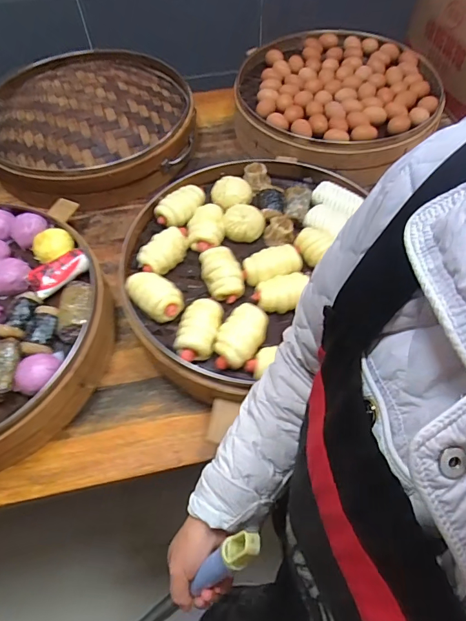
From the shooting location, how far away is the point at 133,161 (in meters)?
0.91

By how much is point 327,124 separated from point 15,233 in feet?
2.38

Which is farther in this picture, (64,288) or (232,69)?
(232,69)

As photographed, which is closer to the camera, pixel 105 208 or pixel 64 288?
pixel 64 288

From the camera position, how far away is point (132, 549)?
1422 millimetres

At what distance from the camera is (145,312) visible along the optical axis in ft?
2.24

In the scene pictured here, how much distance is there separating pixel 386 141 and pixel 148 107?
0.57m

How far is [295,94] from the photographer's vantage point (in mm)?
1019

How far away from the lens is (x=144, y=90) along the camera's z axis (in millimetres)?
1024

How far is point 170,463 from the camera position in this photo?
2.075 feet

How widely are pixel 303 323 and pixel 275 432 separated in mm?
124

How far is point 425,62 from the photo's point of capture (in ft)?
3.66

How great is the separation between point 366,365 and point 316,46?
1270 mm

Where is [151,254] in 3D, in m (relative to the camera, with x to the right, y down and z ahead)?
(-0.143, -0.099, 0.721)

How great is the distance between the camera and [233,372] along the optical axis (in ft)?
2.09

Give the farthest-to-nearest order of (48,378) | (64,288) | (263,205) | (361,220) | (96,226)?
(96,226), (263,205), (64,288), (48,378), (361,220)

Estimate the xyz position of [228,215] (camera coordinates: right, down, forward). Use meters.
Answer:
(-0.009, -0.180, 0.774)

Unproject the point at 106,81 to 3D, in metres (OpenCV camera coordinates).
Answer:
(-0.317, -0.572, 1.019)

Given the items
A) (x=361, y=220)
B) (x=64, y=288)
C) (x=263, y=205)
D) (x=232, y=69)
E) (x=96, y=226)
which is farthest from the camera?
(x=232, y=69)

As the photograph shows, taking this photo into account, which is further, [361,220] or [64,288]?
[64,288]

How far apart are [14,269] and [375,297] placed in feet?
2.29

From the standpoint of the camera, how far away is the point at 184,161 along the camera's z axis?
1004 millimetres

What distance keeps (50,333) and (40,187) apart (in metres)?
0.42
